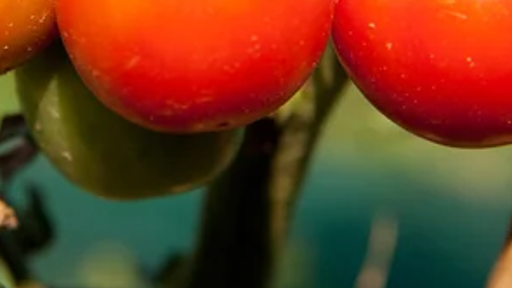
1. what is distance of the green unripe tomato at pixel [111, 137] to the camera
348 millimeters
2. depth from camera for the tomato at pixel [479, 14]
291 millimeters
